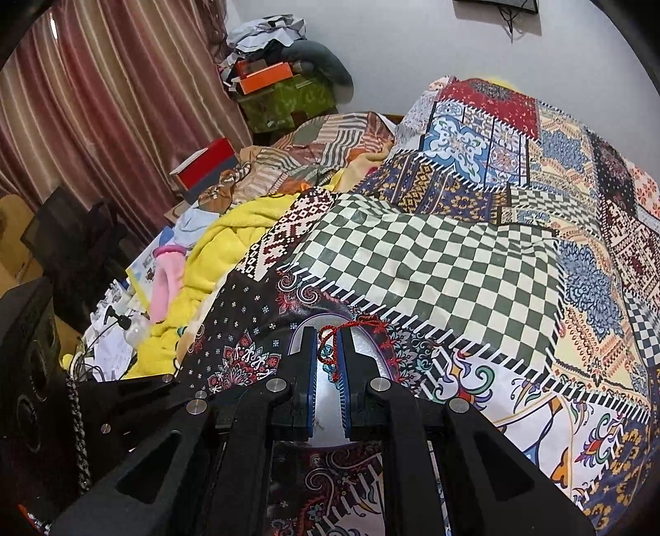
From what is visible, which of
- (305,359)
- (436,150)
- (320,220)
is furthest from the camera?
(436,150)

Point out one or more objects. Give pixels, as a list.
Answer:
- red cord (334, 342)

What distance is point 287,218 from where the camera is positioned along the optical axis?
323 mm

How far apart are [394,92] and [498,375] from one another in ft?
5.050

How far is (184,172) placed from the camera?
2.866 feet

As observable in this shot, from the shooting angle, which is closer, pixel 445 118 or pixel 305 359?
pixel 305 359

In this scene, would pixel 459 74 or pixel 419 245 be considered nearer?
pixel 419 245

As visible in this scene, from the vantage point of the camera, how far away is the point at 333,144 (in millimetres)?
783

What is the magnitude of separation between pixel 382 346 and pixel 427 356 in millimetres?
37

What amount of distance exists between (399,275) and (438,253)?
0.141ft

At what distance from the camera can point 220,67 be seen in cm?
120.2

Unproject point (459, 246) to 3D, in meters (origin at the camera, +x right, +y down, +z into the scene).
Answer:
(0.124, -0.024, 0.206)

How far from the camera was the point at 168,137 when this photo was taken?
3.991 ft

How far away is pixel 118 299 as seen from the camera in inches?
23.97

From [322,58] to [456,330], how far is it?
151.0 cm

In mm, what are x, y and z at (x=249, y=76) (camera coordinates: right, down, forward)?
(-379, -1028, 1005)

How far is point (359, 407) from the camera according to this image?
6.9 cm

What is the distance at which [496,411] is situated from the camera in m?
0.121
